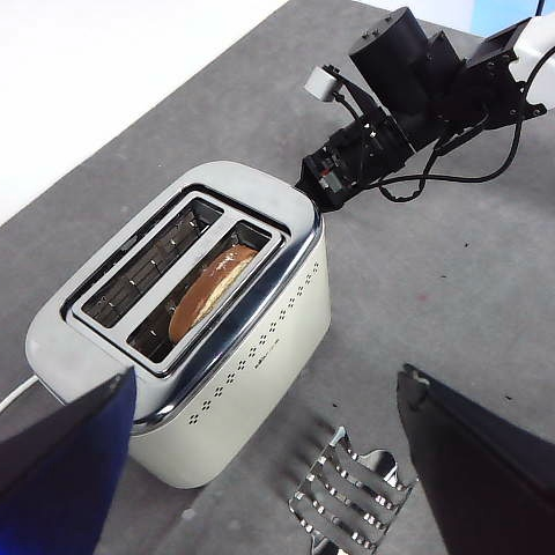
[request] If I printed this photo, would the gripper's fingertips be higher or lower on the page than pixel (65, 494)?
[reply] In the photo, the gripper's fingertips appear higher than pixel (65, 494).
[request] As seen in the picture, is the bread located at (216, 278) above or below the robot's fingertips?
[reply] In the picture, the bread located at (216, 278) is above the robot's fingertips.
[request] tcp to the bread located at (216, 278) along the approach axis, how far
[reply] Looking down the gripper's axis, the fingertips are behind the bread located at (216, 278) by 27.5 cm.
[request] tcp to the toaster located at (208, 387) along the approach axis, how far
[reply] Looking down the gripper's axis, the fingertips are behind the toaster located at (208, 387) by 21.4 cm.
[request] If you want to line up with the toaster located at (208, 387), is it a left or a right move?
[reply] The toaster located at (208, 387) lies to the gripper's left.
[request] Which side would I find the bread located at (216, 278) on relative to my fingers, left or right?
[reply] The bread located at (216, 278) lies to the gripper's left.
